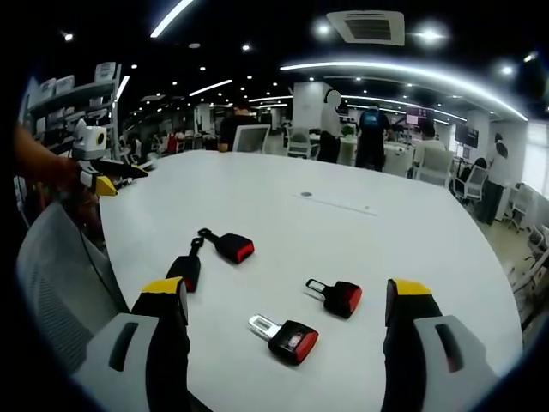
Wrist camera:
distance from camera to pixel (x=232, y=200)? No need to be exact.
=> About 59cm
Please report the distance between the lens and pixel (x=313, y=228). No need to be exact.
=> About 44cm
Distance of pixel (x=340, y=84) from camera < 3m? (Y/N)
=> N
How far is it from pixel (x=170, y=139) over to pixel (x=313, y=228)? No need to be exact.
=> About 511cm
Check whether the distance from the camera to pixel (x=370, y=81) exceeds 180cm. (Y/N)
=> Y
